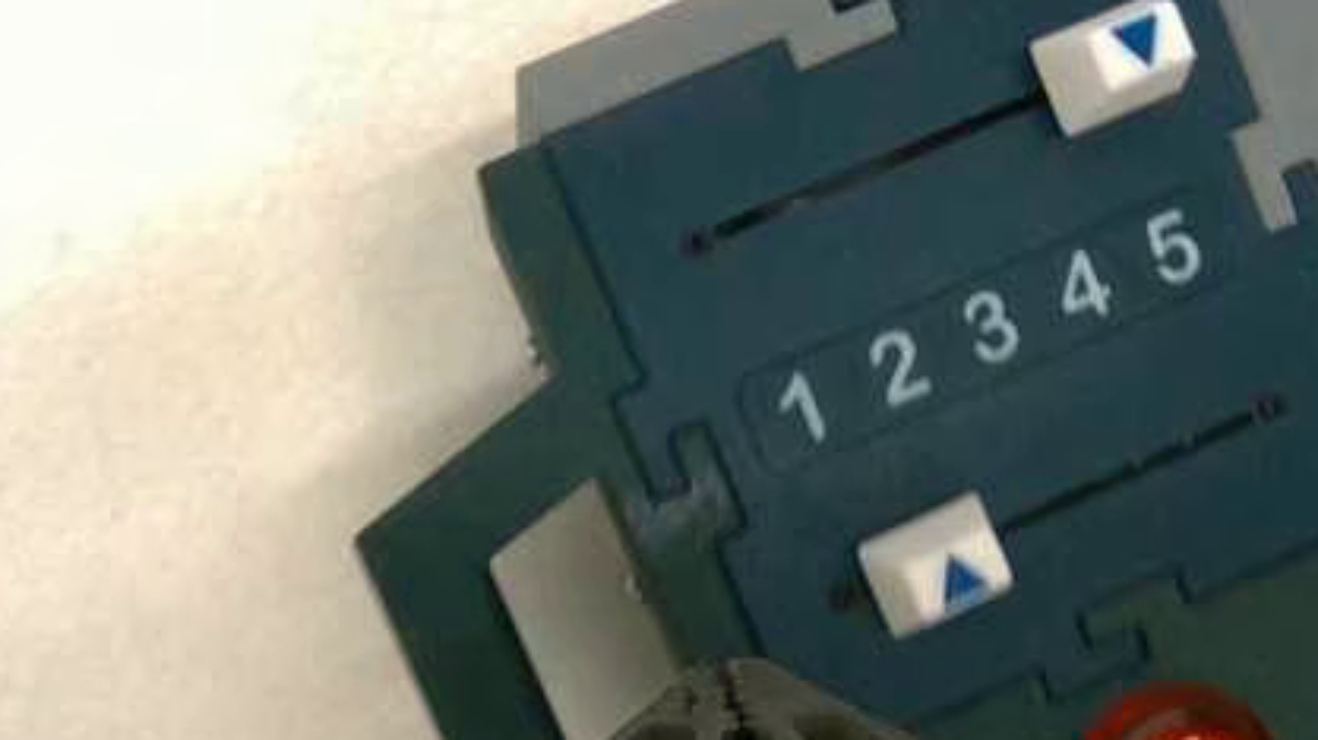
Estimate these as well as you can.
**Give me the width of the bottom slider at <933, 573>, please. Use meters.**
0.019 m

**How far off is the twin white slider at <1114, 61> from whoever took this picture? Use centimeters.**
18.4 cm

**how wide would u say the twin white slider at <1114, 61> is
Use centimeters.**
1.4 cm

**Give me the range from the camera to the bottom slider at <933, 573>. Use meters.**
0.187 m

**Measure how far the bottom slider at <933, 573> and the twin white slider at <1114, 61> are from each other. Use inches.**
2.9 in

